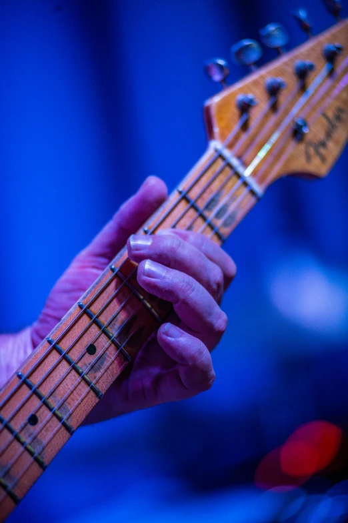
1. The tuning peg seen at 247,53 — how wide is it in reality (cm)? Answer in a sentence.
The estimated width of the tuning peg seen at 247,53 is 1.8 centimetres.
